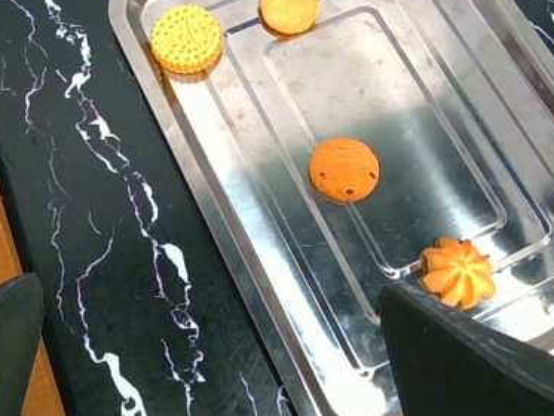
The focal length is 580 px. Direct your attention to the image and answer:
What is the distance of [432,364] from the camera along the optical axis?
120 mm

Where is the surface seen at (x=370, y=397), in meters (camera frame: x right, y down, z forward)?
(0.053, 0.108, 0.334)

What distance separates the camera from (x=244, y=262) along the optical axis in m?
0.341

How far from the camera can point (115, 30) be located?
1.253 ft

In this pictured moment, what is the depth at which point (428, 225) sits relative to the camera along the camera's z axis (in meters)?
0.371

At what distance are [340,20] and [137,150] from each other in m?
0.170

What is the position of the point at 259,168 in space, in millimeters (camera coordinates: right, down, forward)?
(-12, -25, 371)

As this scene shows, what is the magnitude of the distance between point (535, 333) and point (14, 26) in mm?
391

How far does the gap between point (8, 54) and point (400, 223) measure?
282mm

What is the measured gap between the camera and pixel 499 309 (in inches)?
14.14

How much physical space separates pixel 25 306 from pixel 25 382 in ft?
0.059

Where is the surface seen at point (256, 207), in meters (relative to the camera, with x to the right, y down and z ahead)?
(-0.014, 0.000, 0.362)

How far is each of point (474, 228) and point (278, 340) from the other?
0.473ft

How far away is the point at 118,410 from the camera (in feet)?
1.039

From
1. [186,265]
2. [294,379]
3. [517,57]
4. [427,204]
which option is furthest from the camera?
[517,57]

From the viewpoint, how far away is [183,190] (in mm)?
361

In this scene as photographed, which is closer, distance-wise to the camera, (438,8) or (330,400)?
(330,400)

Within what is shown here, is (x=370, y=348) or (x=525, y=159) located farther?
(x=525, y=159)

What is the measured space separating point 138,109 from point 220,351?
165 mm

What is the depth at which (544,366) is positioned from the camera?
0.095 meters

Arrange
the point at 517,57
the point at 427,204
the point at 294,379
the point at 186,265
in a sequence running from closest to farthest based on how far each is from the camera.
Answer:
the point at 294,379, the point at 186,265, the point at 427,204, the point at 517,57

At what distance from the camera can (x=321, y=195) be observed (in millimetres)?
369

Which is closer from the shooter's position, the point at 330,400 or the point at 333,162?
the point at 330,400
